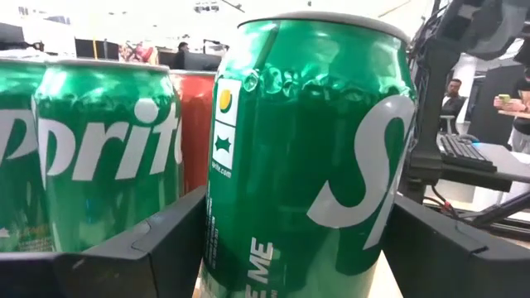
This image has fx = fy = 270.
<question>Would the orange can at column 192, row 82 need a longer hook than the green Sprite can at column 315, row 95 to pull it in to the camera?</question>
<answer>yes</answer>
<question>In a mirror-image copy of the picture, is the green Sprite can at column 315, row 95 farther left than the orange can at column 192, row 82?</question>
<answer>yes</answer>
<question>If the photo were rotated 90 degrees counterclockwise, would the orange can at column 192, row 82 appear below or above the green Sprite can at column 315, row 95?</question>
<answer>below</answer>
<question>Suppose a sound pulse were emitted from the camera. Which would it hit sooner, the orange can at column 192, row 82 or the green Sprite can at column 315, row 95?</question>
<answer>the green Sprite can</answer>
